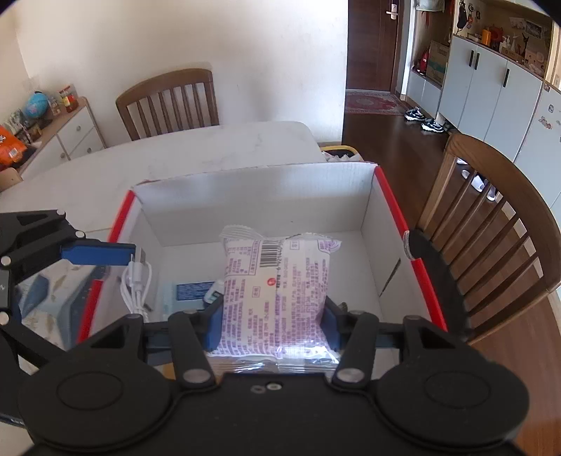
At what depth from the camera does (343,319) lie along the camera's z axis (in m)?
0.103

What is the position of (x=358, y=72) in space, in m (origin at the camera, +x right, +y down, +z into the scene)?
(0.912, -1.821, 2.323)

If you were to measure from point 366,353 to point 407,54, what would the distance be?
3.028 meters

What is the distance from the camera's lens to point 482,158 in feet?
1.486

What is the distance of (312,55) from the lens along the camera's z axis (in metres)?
0.943

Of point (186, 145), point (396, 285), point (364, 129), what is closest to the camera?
point (396, 285)

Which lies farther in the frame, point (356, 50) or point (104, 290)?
point (356, 50)

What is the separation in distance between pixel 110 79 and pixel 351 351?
4.629ft

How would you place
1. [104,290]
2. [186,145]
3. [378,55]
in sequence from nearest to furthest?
[104,290] → [186,145] → [378,55]

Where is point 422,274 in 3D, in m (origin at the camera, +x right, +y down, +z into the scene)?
(0.114, 0.026, 0.178)

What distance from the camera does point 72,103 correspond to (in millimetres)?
874

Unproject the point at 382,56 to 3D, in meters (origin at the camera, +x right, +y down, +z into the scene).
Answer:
(1.175, -2.002, 2.161)

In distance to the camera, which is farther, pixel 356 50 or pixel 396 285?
pixel 356 50

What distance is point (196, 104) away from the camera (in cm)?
105.1

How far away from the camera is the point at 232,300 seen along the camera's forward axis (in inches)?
5.01

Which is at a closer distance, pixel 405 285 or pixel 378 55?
pixel 405 285

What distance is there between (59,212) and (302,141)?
0.443 meters

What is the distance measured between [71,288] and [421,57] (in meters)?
3.074

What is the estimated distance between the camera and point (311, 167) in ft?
0.861

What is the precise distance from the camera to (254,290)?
0.128 meters

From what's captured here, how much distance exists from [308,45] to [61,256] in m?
1.191

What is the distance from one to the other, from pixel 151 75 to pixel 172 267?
3.600 feet

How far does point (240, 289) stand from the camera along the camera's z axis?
130 mm
